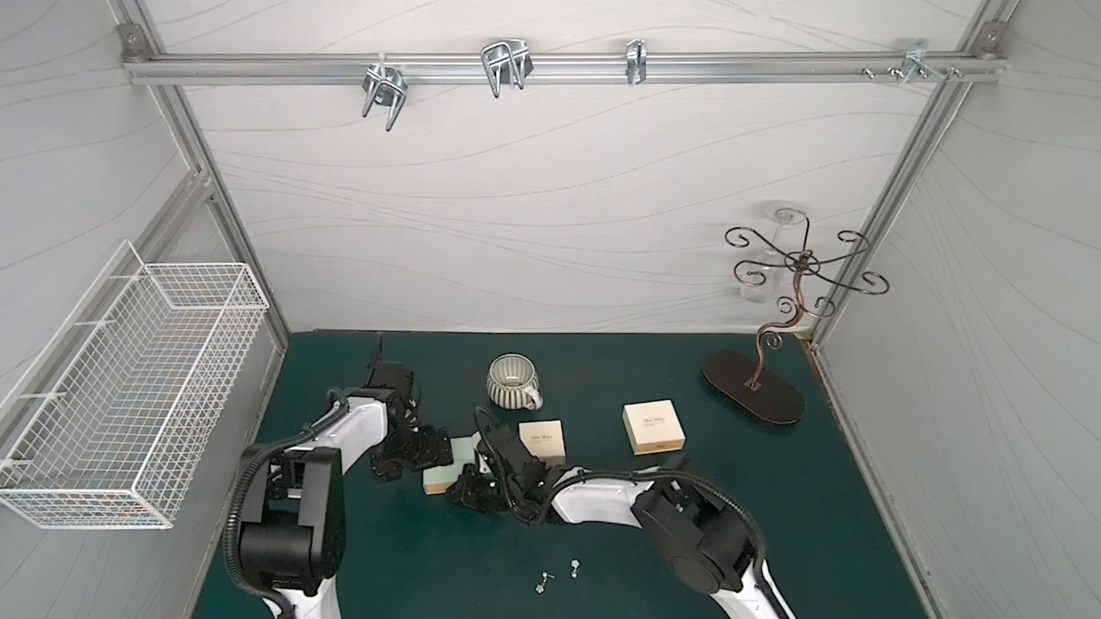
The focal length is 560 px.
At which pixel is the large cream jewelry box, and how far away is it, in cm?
(652, 427), 104.8 cm
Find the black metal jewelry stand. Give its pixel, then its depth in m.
(738, 378), 1.136 m
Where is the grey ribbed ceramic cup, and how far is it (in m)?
(517, 387), 1.055 m
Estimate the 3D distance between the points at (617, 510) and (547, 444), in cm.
36.0
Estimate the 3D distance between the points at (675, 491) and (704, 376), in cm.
56.5
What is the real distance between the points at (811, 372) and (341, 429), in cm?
99.3
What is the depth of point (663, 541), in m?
0.583
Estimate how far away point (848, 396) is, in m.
1.195
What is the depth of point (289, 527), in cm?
52.5
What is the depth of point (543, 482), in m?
0.799
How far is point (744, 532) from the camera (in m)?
0.611
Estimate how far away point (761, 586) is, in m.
0.610
